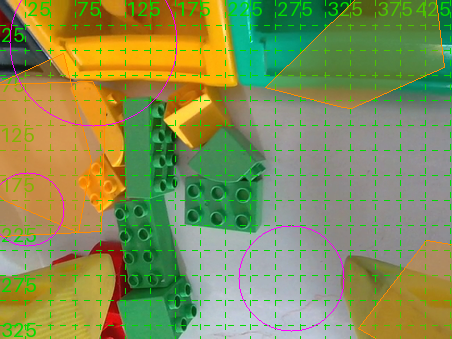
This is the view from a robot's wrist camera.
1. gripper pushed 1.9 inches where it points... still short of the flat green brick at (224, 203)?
Yep.
